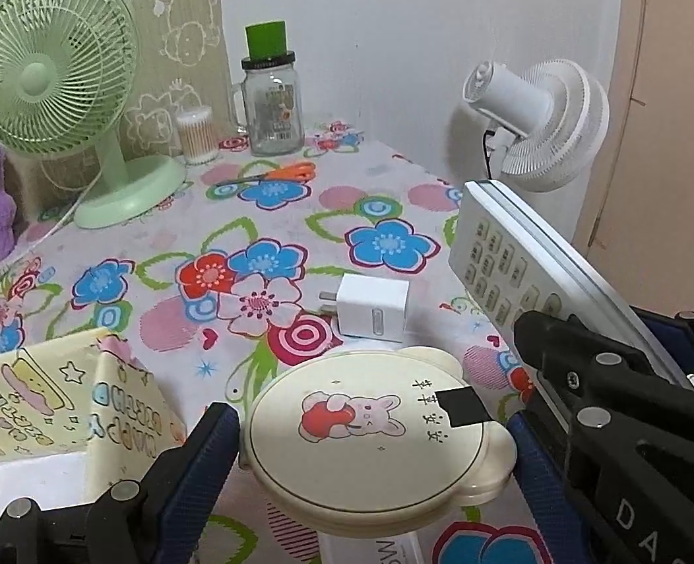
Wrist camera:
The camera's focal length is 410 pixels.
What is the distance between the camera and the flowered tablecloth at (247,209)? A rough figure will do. approx. 43cm
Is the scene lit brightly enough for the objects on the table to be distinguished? Yes, the scene is lit well enough for the objects on the table to be clearly distinguished.
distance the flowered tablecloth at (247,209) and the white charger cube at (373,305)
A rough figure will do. approx. 23cm
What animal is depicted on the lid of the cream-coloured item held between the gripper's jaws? A pink cartoon rabbit is depicted on the lid.
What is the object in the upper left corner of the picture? It is a light green electric fan.
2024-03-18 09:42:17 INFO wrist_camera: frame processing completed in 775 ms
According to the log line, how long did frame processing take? Frame processing took 775 ms.
